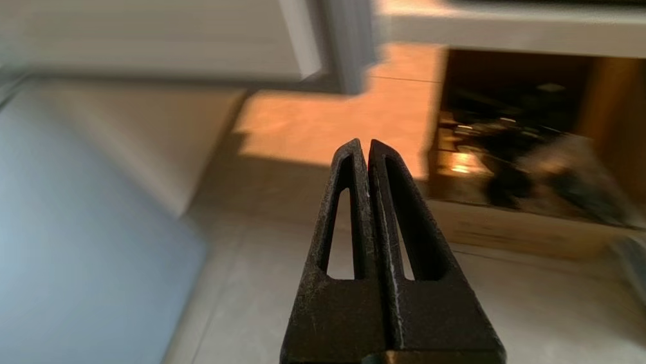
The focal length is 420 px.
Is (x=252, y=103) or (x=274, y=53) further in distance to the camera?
(x=252, y=103)

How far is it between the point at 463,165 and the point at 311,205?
0.46 meters

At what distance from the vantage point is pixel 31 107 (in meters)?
0.65

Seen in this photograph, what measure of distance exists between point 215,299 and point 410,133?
75.9cm

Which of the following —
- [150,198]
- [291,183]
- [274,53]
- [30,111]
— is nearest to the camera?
[274,53]

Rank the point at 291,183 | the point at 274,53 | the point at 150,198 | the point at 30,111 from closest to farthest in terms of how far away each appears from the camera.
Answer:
the point at 274,53 < the point at 30,111 < the point at 150,198 < the point at 291,183

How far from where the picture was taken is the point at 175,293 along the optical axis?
106.9 cm

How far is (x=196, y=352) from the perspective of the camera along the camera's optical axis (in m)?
1.10

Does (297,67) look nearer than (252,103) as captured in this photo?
Yes

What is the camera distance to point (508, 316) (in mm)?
1022

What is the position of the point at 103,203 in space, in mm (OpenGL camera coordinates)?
(-426, -40, -808)

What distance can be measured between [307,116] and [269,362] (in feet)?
2.50

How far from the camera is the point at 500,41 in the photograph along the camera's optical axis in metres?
0.40

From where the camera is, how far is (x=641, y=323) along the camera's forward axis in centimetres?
96.9

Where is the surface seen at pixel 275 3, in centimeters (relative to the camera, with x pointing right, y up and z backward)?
(-3.8, 13.9, -31.6)

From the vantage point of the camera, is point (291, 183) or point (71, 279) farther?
point (291, 183)

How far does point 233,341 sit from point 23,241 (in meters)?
0.59

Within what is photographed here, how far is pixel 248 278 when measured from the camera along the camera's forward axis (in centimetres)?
116.8

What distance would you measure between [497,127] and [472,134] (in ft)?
0.24

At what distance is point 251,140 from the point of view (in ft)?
4.57

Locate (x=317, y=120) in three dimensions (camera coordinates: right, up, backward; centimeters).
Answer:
(-2.0, 20.8, -138.5)

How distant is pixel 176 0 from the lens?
33.4 cm

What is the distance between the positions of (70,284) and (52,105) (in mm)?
325
